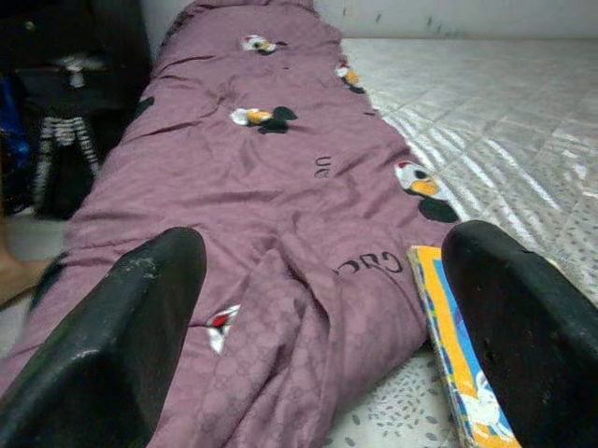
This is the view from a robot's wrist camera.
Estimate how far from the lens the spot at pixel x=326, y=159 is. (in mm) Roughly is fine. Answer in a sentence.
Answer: I'd estimate 575mm.
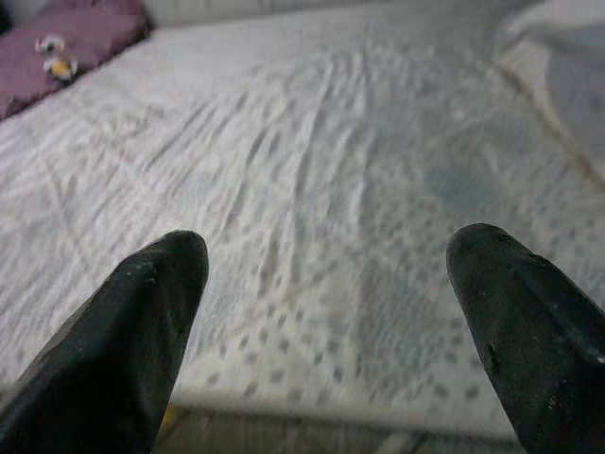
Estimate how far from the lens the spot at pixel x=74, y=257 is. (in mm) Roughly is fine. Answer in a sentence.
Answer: I'd estimate 378mm.
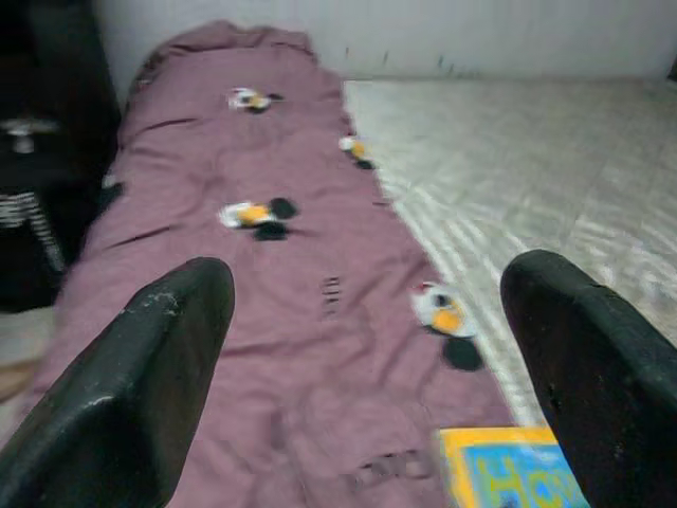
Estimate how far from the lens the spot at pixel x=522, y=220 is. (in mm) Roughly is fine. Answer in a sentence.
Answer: I'd estimate 745mm.
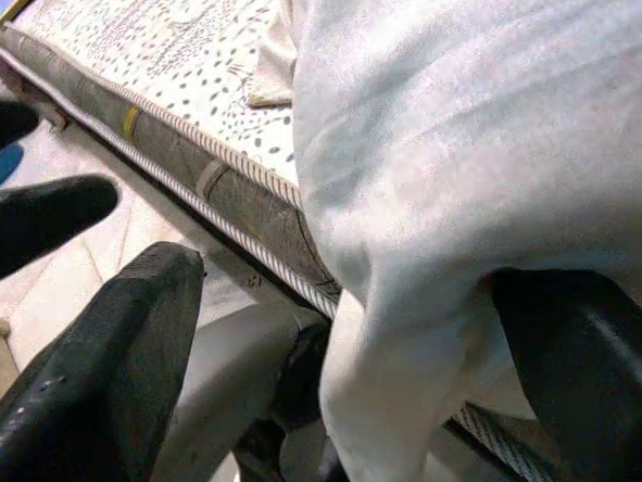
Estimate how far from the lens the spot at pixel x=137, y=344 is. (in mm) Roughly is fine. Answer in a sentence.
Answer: I'd estimate 65mm.
